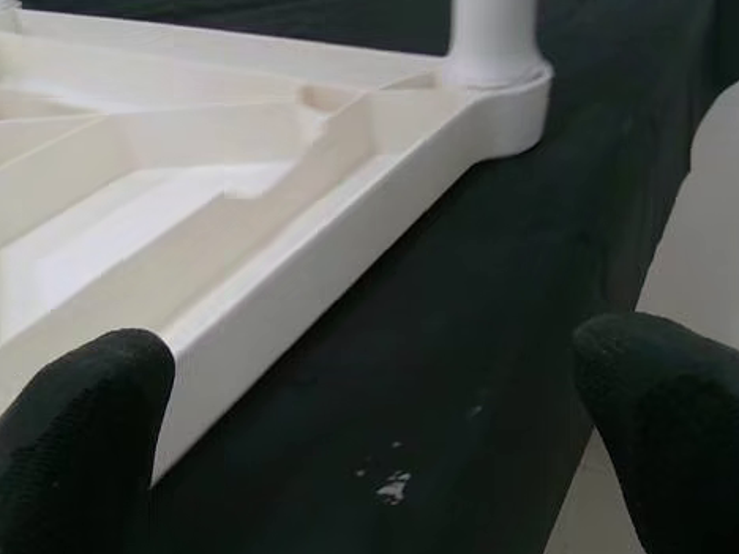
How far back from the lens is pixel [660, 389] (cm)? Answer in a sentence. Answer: Relative to the camera, pixel [660, 389] sits at a depth of 8.0 cm.
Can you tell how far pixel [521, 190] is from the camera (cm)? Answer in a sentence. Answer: Pixel [521, 190] is at a depth of 30.9 cm.
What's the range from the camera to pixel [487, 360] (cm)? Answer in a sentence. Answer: The camera is separated from pixel [487, 360] by 22.7 cm.
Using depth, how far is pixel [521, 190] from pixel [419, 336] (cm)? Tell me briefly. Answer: Straight-line distance, pixel [521, 190] to pixel [419, 336]: 11.0 cm.
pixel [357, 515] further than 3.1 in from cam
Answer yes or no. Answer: yes
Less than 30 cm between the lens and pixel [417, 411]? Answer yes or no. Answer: yes
